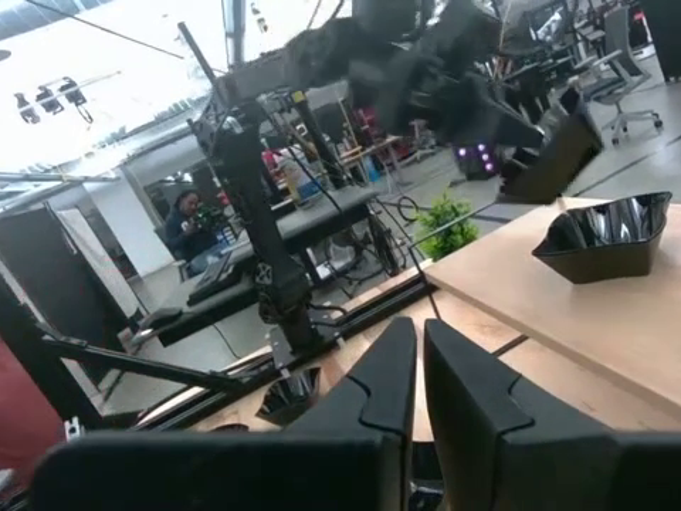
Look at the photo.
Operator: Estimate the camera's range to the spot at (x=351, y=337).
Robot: About 82.4 centimetres.
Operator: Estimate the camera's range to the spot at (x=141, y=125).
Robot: About 442.7 centimetres.
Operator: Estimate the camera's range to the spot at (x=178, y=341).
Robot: About 130.0 centimetres.
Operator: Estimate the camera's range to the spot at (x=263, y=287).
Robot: About 77.7 centimetres.
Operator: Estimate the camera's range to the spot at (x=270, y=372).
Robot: About 80.8 centimetres.
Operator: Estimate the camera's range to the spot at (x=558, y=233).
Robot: About 36.6 centimetres.
